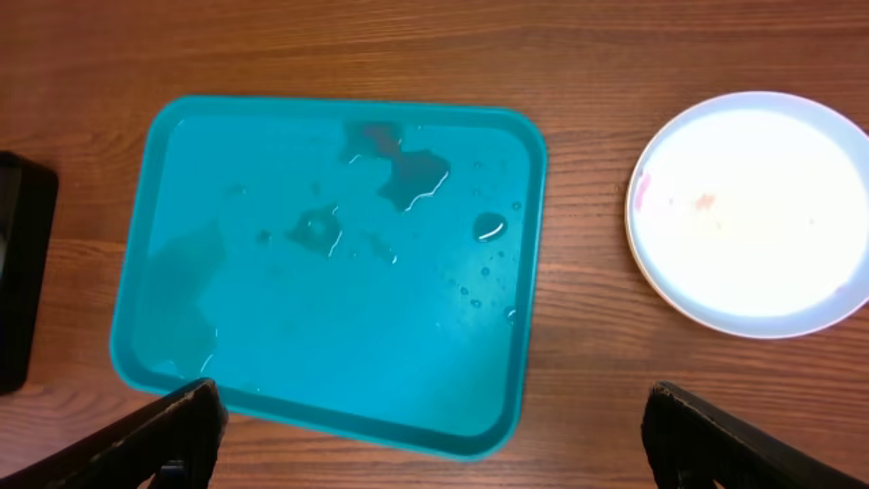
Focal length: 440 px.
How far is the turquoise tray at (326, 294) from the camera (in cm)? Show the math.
Real size ≈ 30.7 cm
Edge pixels: (309, 426), (348, 101)
Size in the image = √((348 - 309)² + (426 - 101)²) = 327 px
Distance = focal length · real size / size in the image = 440 · 30.7 / 327 = 41.3 cm
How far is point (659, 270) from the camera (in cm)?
35.2
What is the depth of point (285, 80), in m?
0.455
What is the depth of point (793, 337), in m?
0.337
